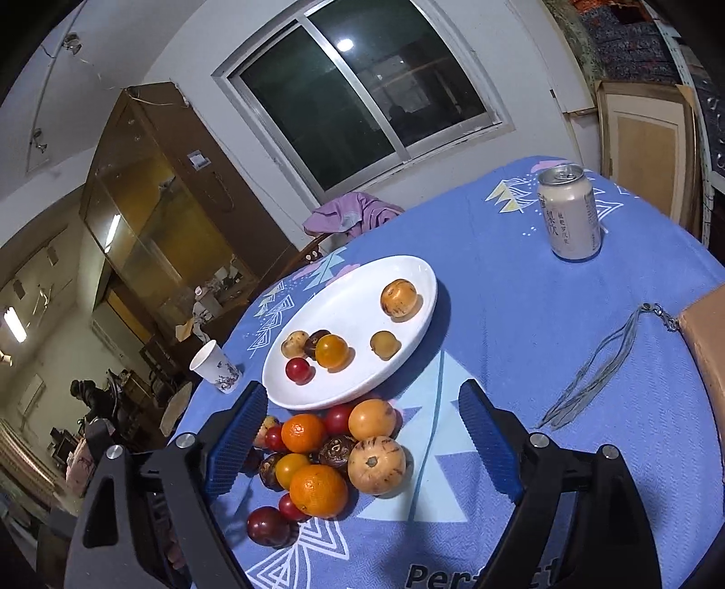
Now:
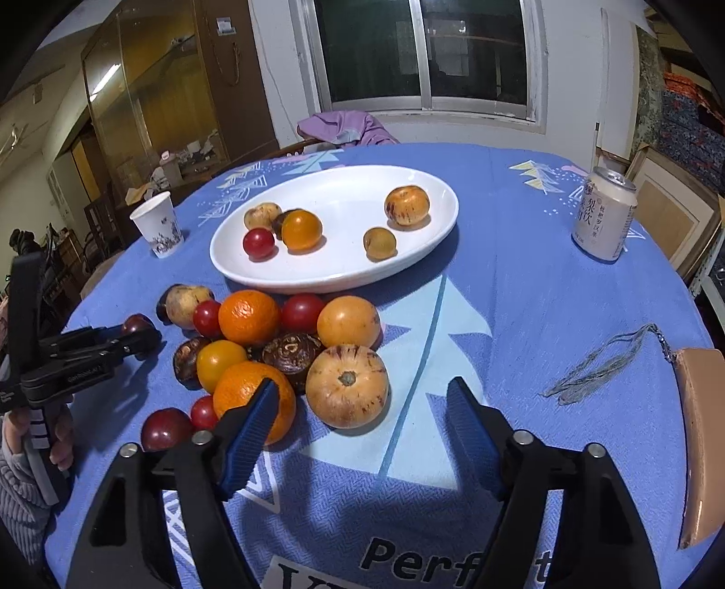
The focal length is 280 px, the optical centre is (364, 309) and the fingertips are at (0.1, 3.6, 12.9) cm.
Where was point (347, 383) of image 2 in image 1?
[372, 465]
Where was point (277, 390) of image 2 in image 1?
[328, 480]
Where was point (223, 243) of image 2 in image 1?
[271, 379]
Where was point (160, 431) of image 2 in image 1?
[259, 523]
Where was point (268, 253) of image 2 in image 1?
[308, 375]
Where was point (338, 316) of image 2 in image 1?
[360, 419]
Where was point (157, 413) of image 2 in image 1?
[255, 512]
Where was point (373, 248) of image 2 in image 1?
[379, 351]
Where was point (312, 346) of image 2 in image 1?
[350, 443]
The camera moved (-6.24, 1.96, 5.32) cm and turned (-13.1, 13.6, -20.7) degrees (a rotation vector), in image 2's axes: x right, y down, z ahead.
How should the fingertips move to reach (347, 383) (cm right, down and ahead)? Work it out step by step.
Same point in image 1: (372, 465)
Lens distortion: too large to triangulate
Estimated depth ~ 13.8 cm
Right of the camera ~ -0.8 cm
Down from the camera ~ 3.8 cm
From the fingertips = (right, down, depth) - fingertips = (-0.8, 3.8, 13.8) - (0.1, 3.6, 12.9) = (-0.9, 0.2, 0.9) cm
Would the fingertips close on that exact spot? maybe
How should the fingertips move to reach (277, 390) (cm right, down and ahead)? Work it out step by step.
Same point in image 1: (328, 480)
Lens distortion: too large to triangulate
Estimated depth ~ 11.3 cm
Right of the camera ~ -3.7 cm
Down from the camera ~ 3.5 cm
From the fingertips = (right, down, depth) - fingertips = (-3.7, 3.5, 11.3) - (0.1, 3.6, 12.9) = (-3.8, -0.1, -1.6) cm
Would the fingertips close on that exact spot? maybe
